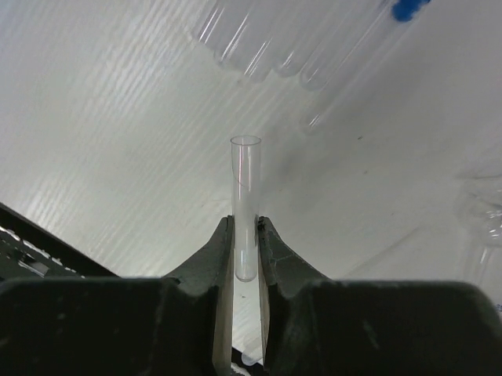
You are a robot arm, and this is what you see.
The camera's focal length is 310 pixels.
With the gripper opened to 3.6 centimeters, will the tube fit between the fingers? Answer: yes
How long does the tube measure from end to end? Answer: 8.6 centimeters
